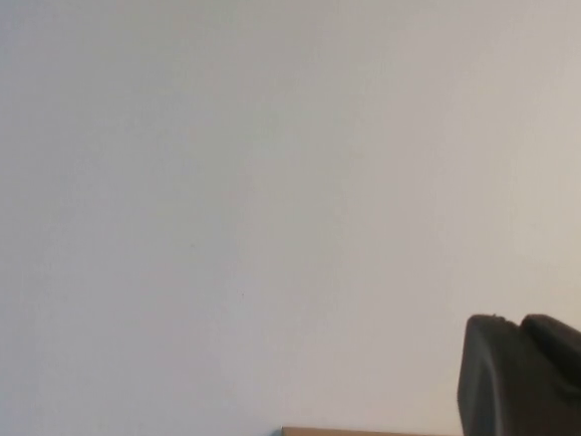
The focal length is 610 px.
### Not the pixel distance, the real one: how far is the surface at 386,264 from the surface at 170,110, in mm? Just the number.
235

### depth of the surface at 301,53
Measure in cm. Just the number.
51.4

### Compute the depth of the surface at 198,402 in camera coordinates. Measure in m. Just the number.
0.547

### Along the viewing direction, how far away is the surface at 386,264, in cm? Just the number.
55.5

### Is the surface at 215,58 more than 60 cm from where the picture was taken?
No

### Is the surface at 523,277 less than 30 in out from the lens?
Yes

